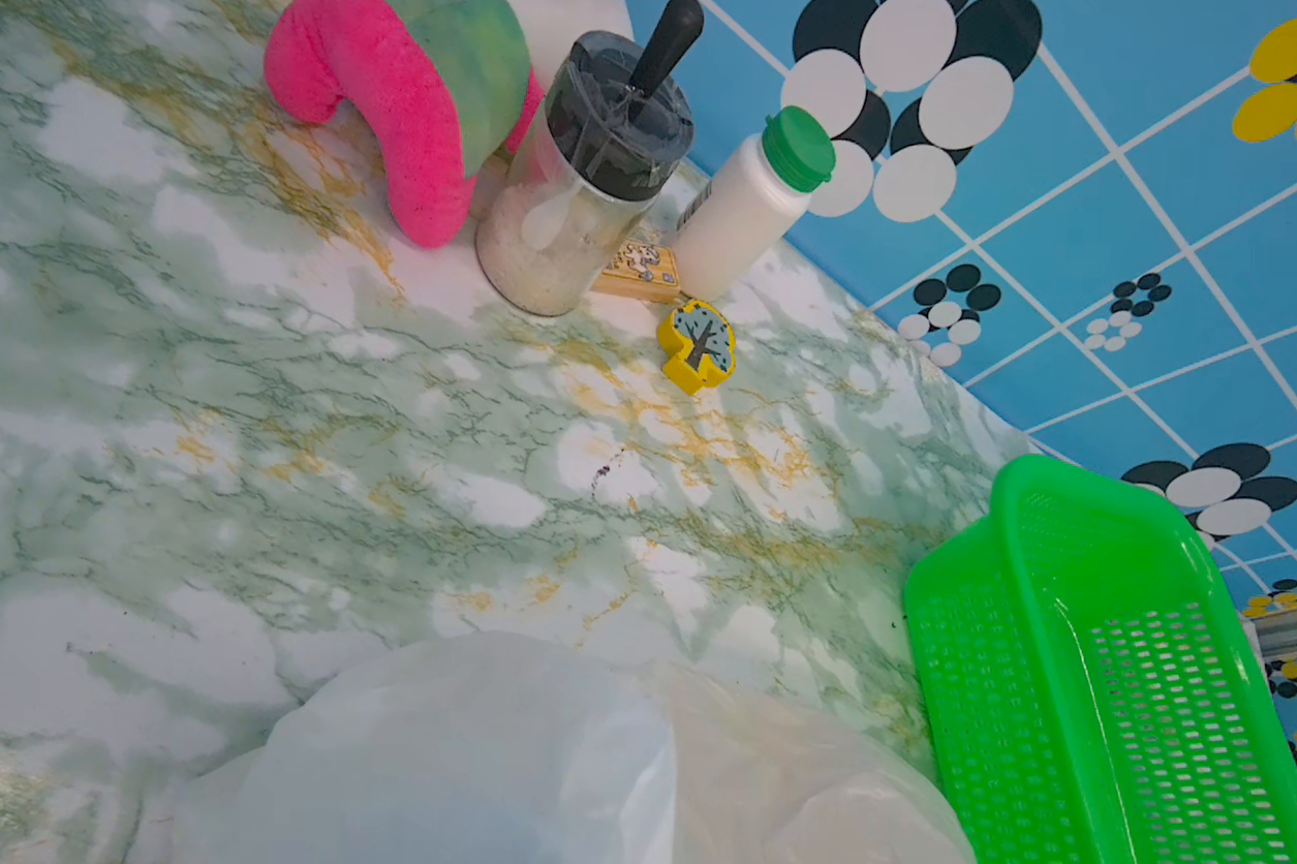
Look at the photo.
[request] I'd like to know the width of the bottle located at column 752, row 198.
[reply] 4.9 cm
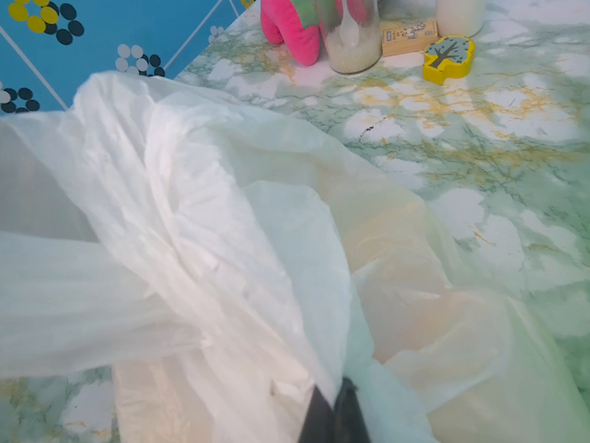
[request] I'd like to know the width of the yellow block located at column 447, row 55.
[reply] 4.6 cm
